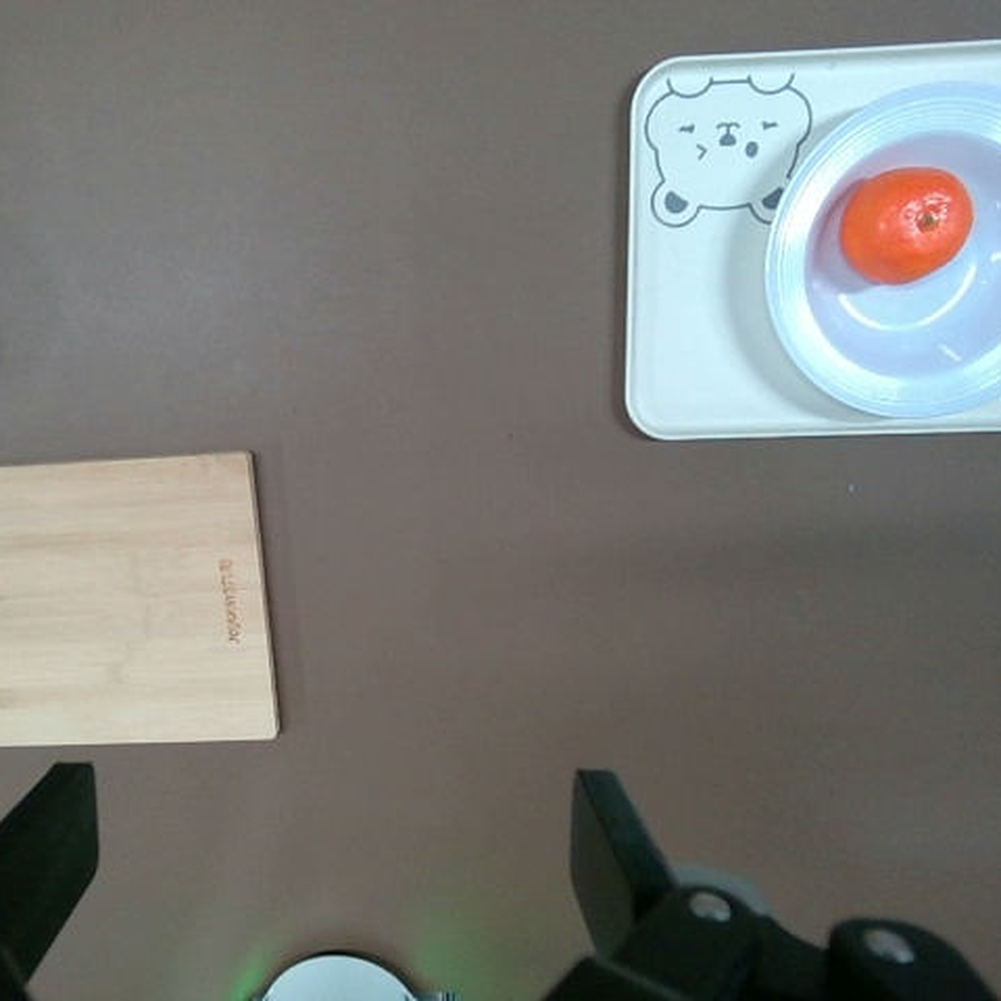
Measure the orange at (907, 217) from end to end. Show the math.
True size ≈ 7.5 cm
Endpoints: (907, 167), (907, 282)
Size in pixels = 282 - 167 = 115 px
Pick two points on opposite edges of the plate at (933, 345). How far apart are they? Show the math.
True size ≈ 22.7 cm
Endpoints: (906, 90), (906, 416)
Size in pixels = 416 - 90 = 326 px
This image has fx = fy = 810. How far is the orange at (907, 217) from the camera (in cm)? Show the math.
Distance = focal length · true size / size in pixels = 810 · 7.5 / 115 = 52.8 cm
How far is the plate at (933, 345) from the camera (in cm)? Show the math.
Distance = focal length · true size / size in pixels = 810 · 22.7 / 326 = 56.4 cm
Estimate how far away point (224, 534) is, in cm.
63.6
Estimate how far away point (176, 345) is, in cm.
62.2
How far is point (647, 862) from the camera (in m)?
0.12
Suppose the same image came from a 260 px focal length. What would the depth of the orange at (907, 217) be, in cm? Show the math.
Distance = focal length · true size / size in pixels = 260 · 7.5 / 115 = 17.0 cm
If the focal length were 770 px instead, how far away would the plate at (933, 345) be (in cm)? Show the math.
Distance = focal length · true size / size in pixels = 770 · 22.7 / 326 = 53.6 cm
